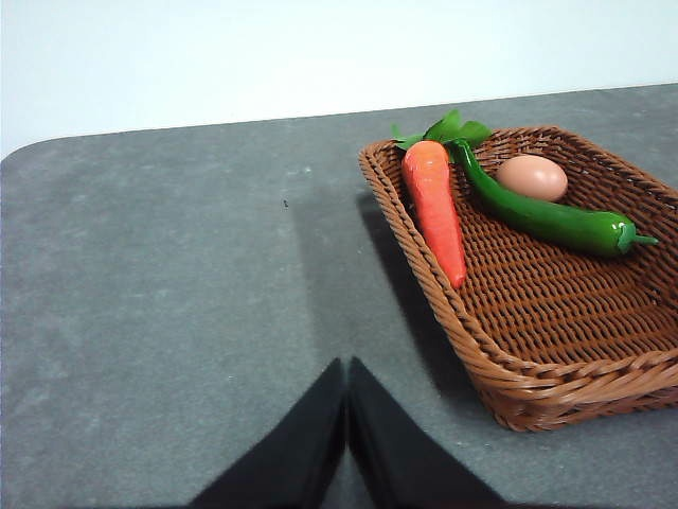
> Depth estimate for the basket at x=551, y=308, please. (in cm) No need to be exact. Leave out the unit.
31
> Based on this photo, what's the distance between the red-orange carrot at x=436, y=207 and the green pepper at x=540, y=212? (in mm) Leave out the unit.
82
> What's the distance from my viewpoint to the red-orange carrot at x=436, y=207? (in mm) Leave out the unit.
362
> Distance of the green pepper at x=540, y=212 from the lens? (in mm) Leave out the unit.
371
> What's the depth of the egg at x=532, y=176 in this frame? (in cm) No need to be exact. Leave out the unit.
40
